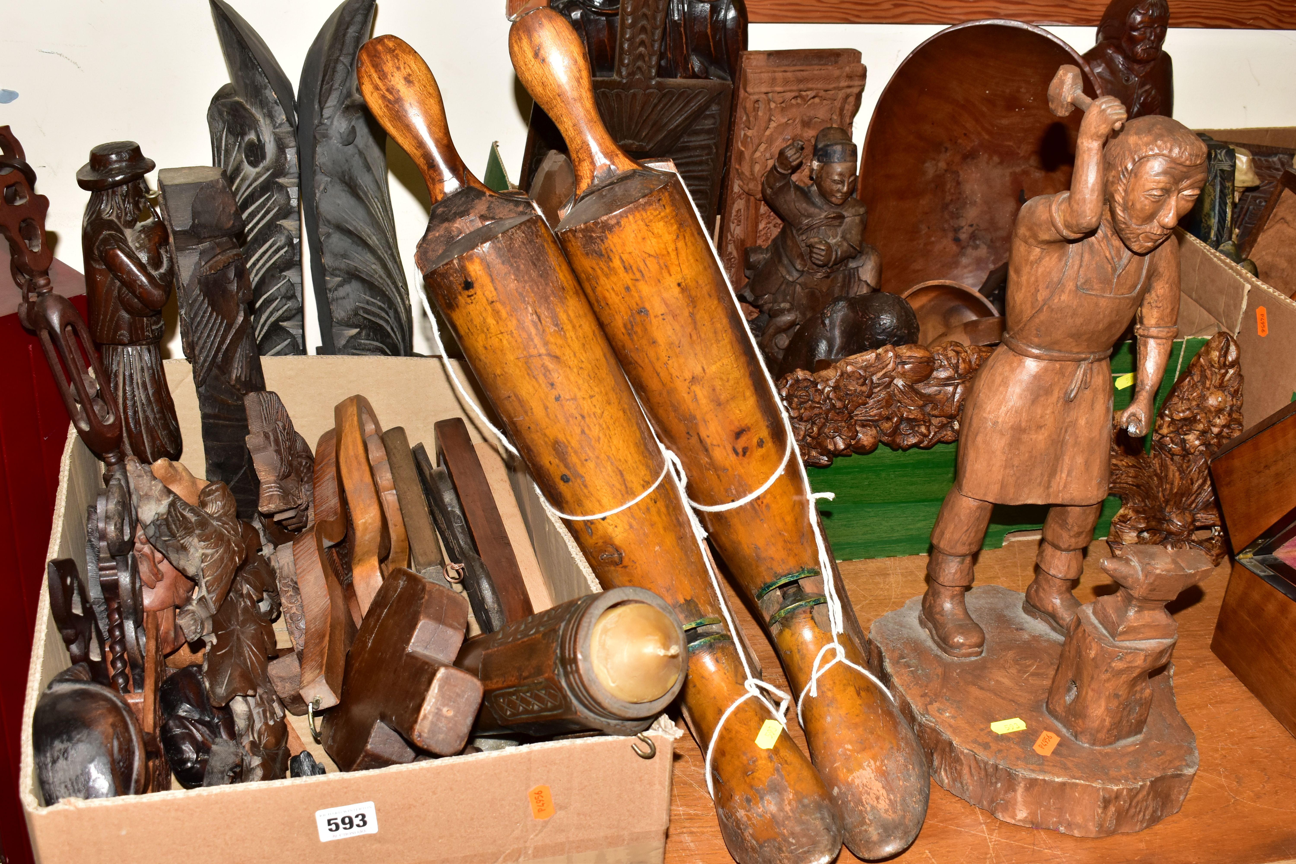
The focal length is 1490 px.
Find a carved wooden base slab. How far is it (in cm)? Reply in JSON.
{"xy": [1014, 757], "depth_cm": 80.6}
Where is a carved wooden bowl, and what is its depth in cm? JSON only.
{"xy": [966, 149], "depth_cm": 112.4}
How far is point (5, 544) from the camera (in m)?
0.842
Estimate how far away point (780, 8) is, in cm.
110.5
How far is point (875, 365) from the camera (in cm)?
95.1
